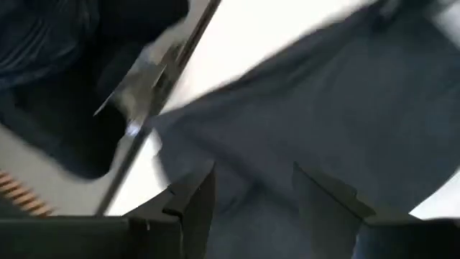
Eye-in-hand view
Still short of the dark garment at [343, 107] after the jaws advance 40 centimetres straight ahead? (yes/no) no
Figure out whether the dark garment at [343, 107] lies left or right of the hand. right
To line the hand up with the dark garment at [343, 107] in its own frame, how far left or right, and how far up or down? 14.8 centimetres right, then 2.9 centimetres down
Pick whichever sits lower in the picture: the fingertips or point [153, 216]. point [153, 216]
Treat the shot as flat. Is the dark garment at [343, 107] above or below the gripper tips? above
